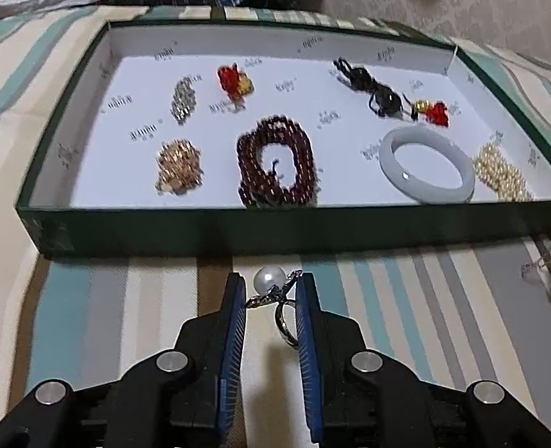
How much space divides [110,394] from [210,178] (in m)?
0.162

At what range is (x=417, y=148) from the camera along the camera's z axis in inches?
10.49

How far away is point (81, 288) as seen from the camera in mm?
165

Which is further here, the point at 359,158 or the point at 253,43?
the point at 253,43

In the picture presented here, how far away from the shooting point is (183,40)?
30.1 cm

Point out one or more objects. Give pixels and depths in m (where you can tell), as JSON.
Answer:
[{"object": "dark green tray", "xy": [271, 234], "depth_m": 0.178}, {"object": "white jade bangle", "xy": [426, 173]}, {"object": "pearl ring", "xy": [271, 282]}]

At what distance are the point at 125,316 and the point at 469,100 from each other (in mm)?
335

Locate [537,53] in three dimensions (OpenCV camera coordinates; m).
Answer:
(0.612, -0.380, 0.709)

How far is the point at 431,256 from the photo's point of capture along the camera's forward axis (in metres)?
0.206

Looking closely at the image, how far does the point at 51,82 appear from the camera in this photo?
0.267 meters

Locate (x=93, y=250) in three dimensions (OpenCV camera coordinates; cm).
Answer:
(-8.5, 1.4, 17.2)

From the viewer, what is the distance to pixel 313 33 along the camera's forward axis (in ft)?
1.029

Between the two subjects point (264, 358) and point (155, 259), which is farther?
point (155, 259)

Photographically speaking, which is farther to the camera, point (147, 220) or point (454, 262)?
point (454, 262)

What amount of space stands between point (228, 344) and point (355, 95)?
0.262m

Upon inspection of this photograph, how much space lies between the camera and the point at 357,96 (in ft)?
0.992

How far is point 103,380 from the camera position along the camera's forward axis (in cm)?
14.1

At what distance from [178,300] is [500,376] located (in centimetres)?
15.8
